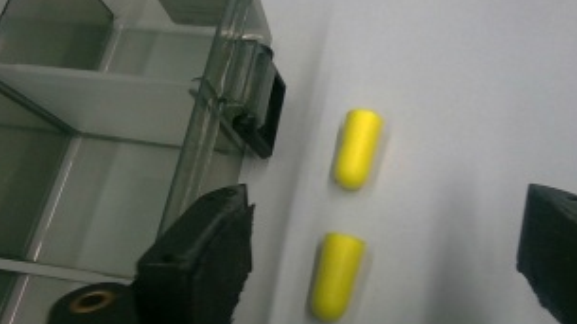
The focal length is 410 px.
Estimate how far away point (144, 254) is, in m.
0.064
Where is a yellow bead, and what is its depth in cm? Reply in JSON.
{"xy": [343, 247], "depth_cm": 11.9}
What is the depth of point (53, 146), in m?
0.137
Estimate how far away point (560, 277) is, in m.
0.081
